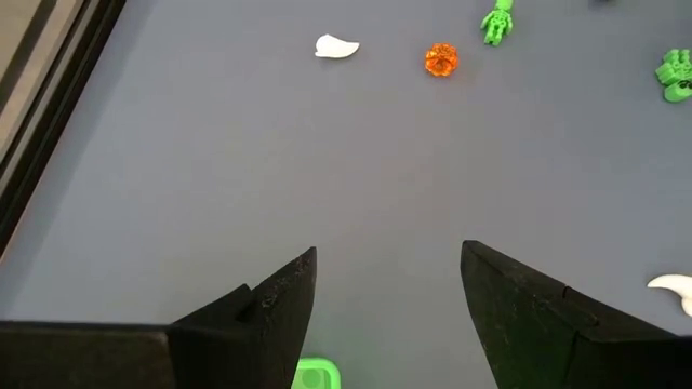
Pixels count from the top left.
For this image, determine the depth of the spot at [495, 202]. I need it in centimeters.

23.4 centimeters

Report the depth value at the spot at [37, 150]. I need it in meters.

0.268 meters

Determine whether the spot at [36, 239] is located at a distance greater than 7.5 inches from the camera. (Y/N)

Y

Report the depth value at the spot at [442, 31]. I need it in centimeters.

26.3 centimeters

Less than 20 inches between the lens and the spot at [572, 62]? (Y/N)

Y

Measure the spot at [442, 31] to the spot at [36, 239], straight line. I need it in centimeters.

34.3 centimeters

